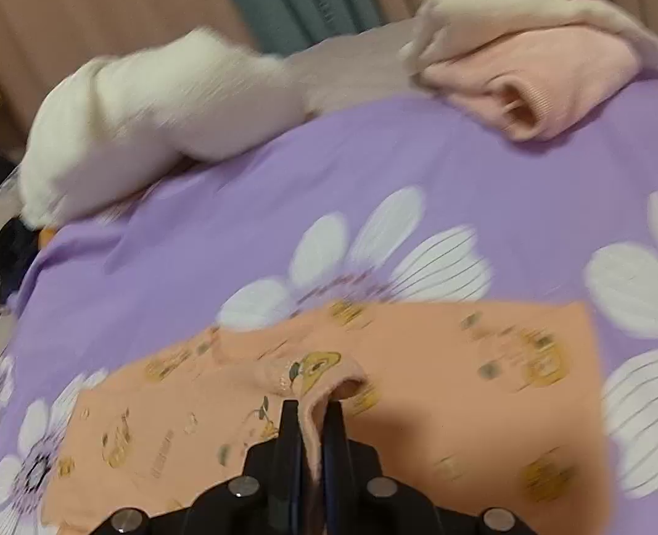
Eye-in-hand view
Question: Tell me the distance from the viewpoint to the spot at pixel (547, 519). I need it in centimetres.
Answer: About 12.0 centimetres.

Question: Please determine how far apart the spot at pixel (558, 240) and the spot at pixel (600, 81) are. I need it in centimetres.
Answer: About 17.1 centimetres.

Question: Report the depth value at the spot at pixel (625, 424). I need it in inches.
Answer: About 5.5 inches.

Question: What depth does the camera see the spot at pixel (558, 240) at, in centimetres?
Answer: About 23.4 centimetres.

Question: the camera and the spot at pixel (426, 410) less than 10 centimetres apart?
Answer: No.

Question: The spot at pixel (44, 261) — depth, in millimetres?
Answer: About 451 millimetres.

